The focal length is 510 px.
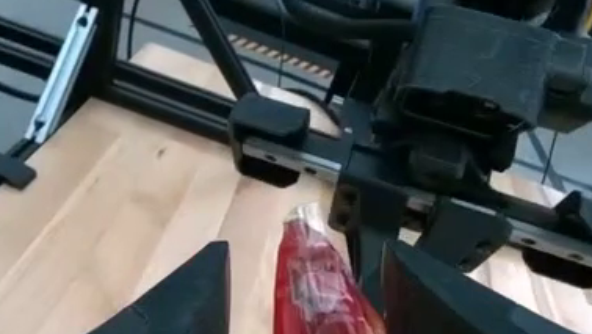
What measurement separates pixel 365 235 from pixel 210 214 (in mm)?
296

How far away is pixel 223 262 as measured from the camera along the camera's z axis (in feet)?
0.304

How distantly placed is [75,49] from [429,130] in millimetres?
419

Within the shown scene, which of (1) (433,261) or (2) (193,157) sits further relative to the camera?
(2) (193,157)

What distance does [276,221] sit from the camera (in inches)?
20.31

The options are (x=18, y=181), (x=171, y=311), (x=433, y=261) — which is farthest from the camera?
(x=18, y=181)

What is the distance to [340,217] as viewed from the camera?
236 millimetres

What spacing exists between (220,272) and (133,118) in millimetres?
521

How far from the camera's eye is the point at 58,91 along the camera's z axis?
1.649 feet

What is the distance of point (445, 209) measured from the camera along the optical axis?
8.26 inches

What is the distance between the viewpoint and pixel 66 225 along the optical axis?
42.2cm

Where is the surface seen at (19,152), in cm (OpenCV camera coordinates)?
(-26.5, -1.3, 47.1)

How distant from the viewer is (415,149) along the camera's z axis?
219 mm

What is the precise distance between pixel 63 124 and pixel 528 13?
45.8cm

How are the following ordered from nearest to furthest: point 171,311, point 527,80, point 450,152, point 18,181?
point 171,311 < point 527,80 < point 450,152 < point 18,181

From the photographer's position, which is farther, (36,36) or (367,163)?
(36,36)

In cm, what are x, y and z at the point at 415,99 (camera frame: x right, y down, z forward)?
(4.6, -2.6, 20.1)

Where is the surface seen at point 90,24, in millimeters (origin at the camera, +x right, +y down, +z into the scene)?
(-214, -147, 516)

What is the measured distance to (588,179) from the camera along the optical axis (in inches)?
110.94

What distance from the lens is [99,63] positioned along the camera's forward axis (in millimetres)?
557

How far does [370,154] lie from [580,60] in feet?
0.287

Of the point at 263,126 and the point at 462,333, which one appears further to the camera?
the point at 263,126

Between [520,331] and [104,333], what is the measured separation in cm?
5.4
